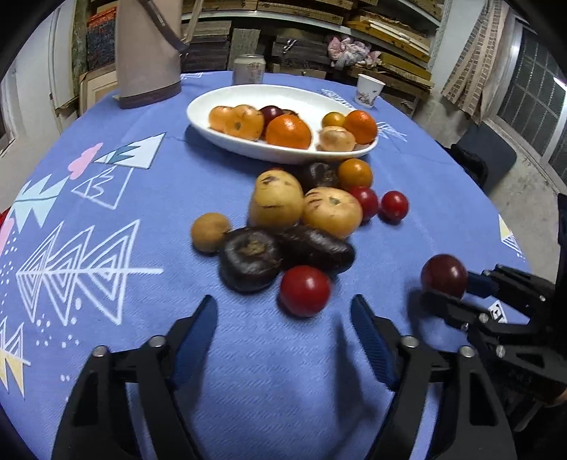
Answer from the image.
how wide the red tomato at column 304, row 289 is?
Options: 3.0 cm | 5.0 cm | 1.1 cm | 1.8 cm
3.0 cm
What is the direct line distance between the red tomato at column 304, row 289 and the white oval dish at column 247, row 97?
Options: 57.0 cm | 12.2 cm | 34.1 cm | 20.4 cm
34.1 cm
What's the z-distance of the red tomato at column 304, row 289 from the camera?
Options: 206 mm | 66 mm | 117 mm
117 mm
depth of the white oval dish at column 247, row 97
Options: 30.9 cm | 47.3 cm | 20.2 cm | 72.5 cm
30.9 cm
